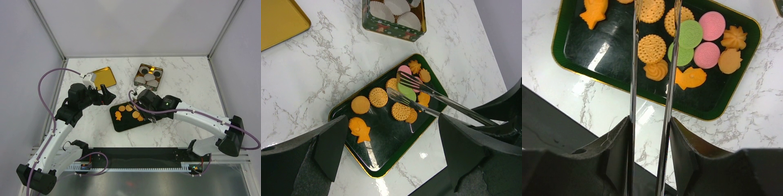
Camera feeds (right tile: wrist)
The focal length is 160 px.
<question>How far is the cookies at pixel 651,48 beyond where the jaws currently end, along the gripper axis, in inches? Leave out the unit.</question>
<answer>5.8</answer>
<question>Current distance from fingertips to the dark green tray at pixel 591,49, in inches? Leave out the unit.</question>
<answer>7.7</answer>
